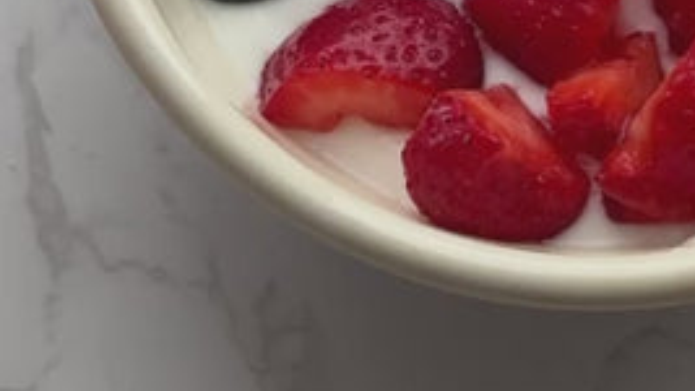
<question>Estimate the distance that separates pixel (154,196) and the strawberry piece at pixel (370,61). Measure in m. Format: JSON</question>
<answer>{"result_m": 0.048}</answer>
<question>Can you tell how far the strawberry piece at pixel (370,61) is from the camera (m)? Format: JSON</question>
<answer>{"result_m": 0.405}</answer>
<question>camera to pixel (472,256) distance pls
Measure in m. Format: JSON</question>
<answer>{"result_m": 0.392}</answer>
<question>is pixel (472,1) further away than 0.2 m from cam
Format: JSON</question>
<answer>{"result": true}</answer>
